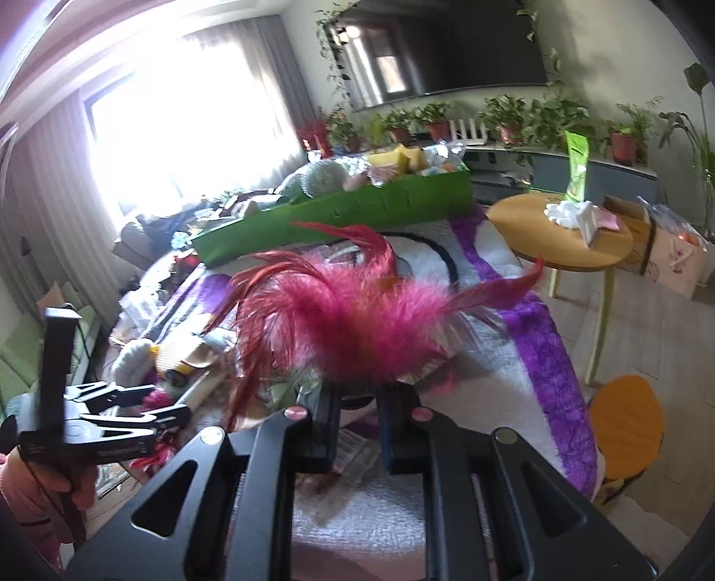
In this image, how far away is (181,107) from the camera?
5.734ft

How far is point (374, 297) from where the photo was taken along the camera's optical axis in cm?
10.2

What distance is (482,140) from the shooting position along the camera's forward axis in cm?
128.6

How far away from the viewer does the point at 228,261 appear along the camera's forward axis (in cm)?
48.6

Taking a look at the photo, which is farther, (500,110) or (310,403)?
(500,110)

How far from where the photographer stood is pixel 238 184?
2.40 meters

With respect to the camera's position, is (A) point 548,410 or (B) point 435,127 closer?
(A) point 548,410

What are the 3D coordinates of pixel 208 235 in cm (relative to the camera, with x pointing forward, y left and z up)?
(47.4, 29.7, 10.9)

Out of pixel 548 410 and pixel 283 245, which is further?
pixel 283 245

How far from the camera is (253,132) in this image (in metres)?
2.26

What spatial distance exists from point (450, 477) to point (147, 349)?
0.37 m

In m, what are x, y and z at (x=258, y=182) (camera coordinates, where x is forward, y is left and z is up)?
(2.486, 1.025, 1.095)

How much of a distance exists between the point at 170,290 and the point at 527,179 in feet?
5.75

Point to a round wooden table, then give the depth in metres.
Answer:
(559, 242), 0.427 metres

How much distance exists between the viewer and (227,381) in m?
0.23

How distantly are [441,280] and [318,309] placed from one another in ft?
0.62

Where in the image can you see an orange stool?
(626, 425)

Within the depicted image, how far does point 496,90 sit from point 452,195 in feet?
4.58

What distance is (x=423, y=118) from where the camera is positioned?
4.648 feet
